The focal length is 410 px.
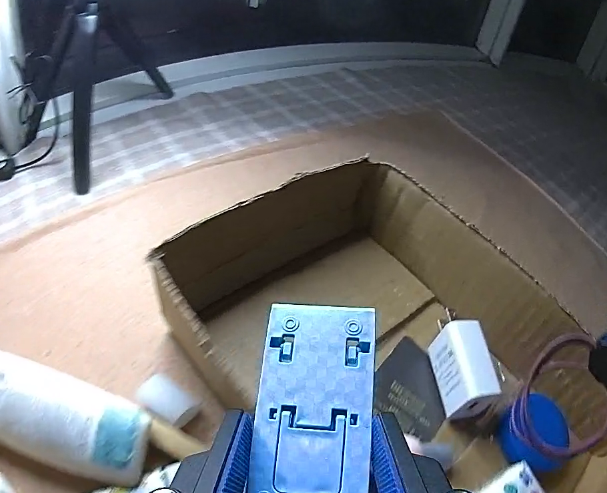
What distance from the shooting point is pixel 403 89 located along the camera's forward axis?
1.745 feet

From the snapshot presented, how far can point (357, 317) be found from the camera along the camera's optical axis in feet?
0.404

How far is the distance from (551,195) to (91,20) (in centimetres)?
50.1

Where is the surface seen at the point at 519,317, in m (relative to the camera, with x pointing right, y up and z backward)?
(0.123, -0.037, -0.209)

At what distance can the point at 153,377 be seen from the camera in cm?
20.4

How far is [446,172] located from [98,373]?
0.346 m

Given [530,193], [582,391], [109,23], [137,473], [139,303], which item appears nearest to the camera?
[137,473]

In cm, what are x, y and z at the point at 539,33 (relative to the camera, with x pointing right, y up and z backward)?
(57.6, 56.1, -81.6)

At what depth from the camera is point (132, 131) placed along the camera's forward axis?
1.250 feet

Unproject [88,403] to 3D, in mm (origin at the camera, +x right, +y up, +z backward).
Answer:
(-105, -72, -170)

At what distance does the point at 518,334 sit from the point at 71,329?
267 mm

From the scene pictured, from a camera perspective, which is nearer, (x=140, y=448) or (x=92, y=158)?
(x=140, y=448)

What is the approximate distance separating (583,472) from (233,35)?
0.577 m

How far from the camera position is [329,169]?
0.246m

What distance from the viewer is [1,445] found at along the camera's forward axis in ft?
0.533

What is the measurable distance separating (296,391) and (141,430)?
0.355 feet

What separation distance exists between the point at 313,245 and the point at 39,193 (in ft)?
0.798

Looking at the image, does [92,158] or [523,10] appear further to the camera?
[523,10]

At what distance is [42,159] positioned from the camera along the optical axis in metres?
0.341

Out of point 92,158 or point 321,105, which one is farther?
point 321,105

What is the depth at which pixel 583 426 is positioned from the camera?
186 millimetres

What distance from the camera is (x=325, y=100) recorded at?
1.527 ft

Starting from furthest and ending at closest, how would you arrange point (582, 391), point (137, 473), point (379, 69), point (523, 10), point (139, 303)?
1. point (523, 10)
2. point (379, 69)
3. point (139, 303)
4. point (582, 391)
5. point (137, 473)
